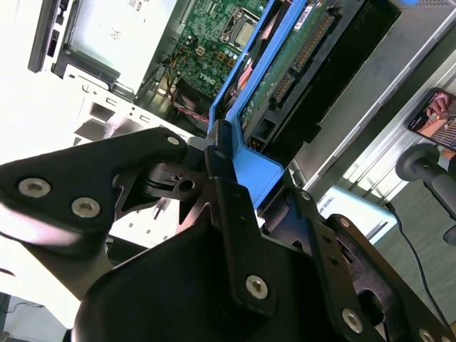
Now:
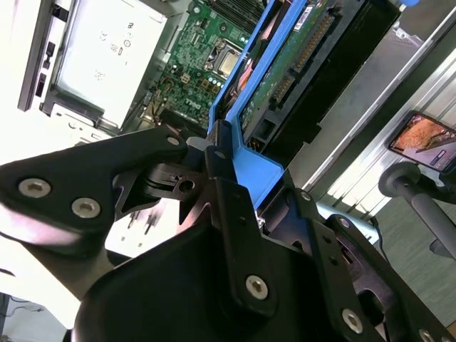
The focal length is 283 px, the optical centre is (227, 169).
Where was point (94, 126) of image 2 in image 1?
[109, 90]
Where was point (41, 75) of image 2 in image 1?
[54, 31]
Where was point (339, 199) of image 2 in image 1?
[355, 183]
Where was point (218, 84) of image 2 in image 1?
[234, 57]
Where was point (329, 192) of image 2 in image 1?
[345, 176]
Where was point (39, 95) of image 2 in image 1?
[51, 54]
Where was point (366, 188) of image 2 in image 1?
[382, 172]
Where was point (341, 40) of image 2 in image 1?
on the gripper
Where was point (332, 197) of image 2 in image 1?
[347, 180]
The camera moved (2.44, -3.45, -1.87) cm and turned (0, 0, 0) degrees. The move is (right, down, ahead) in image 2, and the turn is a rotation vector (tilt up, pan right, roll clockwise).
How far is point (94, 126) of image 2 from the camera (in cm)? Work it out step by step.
Same point in image 1: (109, 90)
Lens distortion: small
Without the rotation = (109, 90) rotated by (0, 0, 0) degrees = (109, 90)
Disparity in y = 90 - 126 = -36 px
Pixels from centre = 90 - 169 = -79 px
Depth = (focal length × move down - pixels from centre × move ahead) / disparity = (283 × (-3.45) - (-79) × (-1.87)) / (-36) = (-976.35 - 147.73) / (-36) = -1124.08 / (-36) = 31.2 cm
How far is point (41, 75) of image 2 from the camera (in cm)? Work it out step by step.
Same point in image 1: (54, 31)
Lens distortion: small
Without the rotation = (54, 31) rotated by (0, 0, 0) degrees = (54, 31)
Disparity in y = 31 - 75 = -44 px
Pixels from centre = 31 - 169 = -138 px
Depth = (focal length × move down - pixels from centre × move ahead) / disparity = (283 × (-3.45) - (-138) × (-1.87)) / (-44) = (-976.35 - 258.06) / (-44) = -1234.41 / (-44) = 28.1 cm
